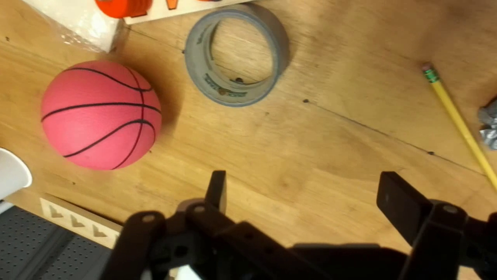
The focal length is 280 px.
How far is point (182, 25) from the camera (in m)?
0.305
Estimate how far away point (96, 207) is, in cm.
52.2
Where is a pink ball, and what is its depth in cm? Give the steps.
Pixel: (101, 115)
Endpoints: (101, 60), (101, 170)
Size in the image = 170 − 60 = 110 px
True size ≈ 11.5 cm
Depth = focal length × true size ÷ size in the image = 280 × 11.5 ÷ 110 = 29.3 cm
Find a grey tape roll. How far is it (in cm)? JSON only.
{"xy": [237, 56], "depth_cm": 30.7}
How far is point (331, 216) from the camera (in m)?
0.385
